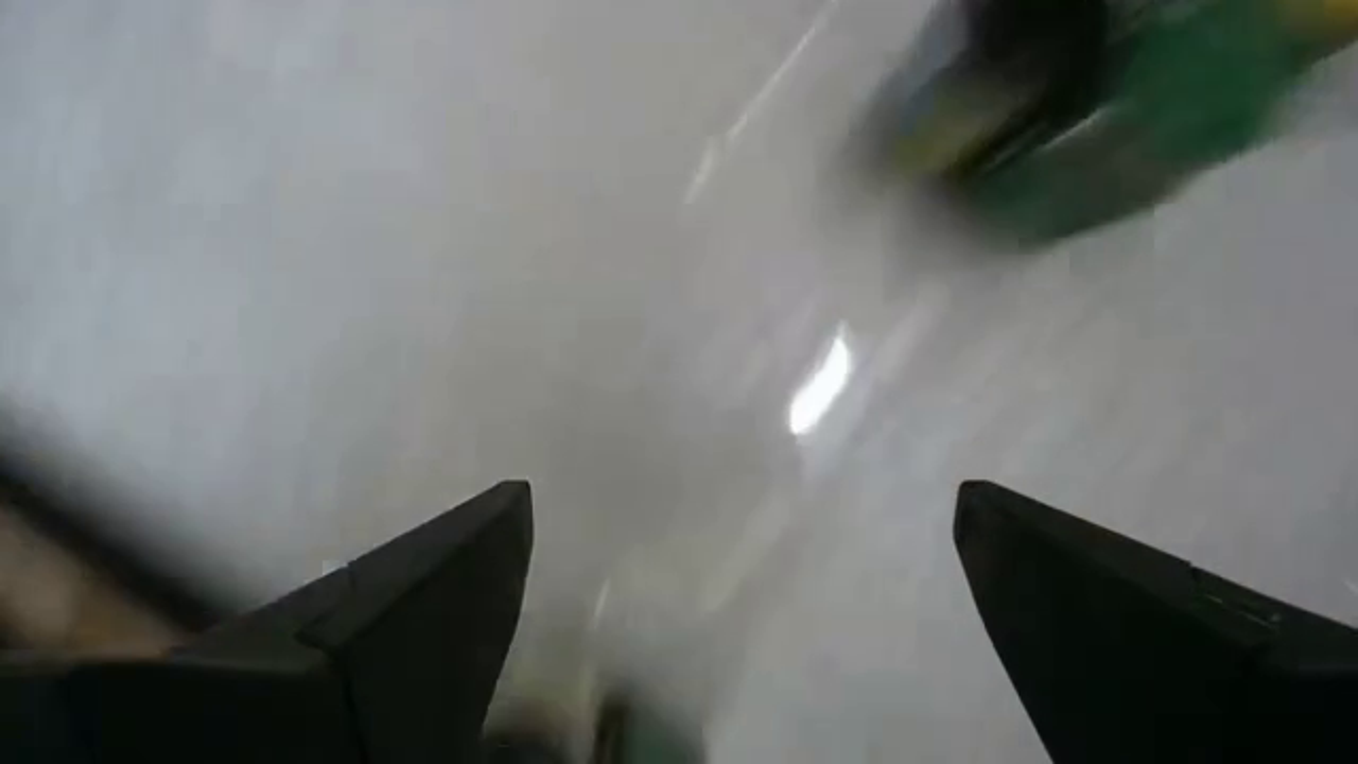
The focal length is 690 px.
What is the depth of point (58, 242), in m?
0.268
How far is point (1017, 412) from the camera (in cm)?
27.7
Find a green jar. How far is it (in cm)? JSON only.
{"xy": [1157, 96], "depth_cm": 17.2}
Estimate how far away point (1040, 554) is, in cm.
8.4
